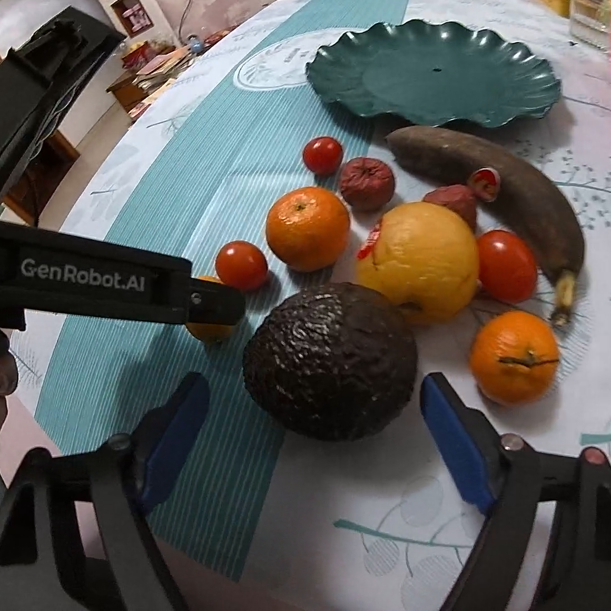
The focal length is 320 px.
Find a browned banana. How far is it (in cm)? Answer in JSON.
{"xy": [531, 205], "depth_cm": 13.4}
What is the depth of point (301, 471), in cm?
13.3
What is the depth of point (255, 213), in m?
0.214
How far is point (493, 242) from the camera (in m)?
0.130
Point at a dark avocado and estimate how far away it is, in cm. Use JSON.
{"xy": [332, 362], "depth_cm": 9.7}
